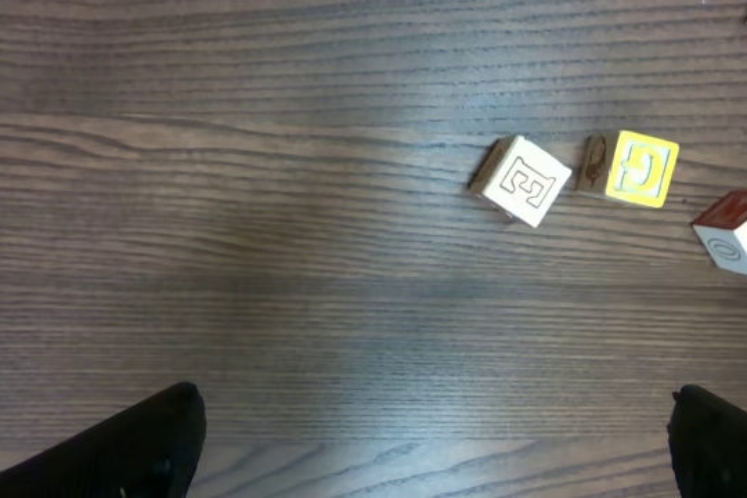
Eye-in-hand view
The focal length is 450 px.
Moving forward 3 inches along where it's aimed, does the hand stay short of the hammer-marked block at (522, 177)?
yep
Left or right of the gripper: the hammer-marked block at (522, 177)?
I'd say right.
